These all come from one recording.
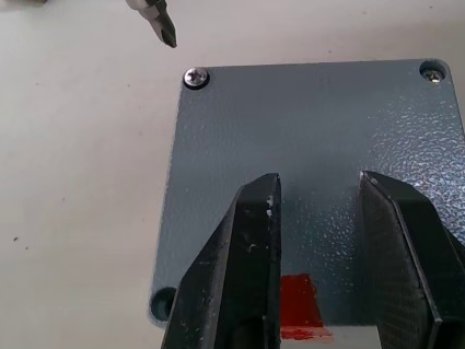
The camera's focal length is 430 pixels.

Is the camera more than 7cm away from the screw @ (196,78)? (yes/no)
yes
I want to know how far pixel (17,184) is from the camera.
Roughly 19.9cm.
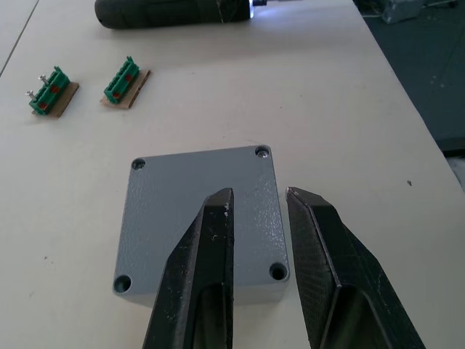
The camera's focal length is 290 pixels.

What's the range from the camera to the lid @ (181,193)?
The depth is 14.7cm.
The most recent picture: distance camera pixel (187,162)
Somewhere near 15.5cm.
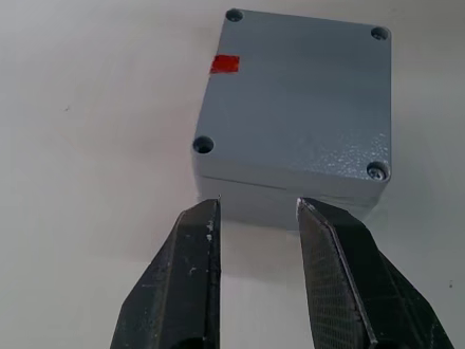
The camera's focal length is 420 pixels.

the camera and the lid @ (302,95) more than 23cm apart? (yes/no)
no
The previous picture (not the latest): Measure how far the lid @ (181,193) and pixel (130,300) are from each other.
About 5.5cm.
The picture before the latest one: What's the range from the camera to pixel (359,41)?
Looks like 28.8cm.
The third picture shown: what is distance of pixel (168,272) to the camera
6.7cm from the camera.
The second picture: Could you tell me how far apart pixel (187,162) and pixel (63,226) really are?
About 12.5cm, straight-line.
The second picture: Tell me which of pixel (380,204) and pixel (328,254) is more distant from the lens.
Pixel (380,204) is the farther one.
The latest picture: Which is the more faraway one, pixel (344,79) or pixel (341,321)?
Pixel (344,79) is deeper.
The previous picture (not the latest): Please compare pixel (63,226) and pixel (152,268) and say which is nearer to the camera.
That's pixel (152,268).
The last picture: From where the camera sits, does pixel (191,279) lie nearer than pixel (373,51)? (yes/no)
yes
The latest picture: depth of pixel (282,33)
I'd estimate 18.1cm.
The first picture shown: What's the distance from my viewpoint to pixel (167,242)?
It's 10.6cm away.
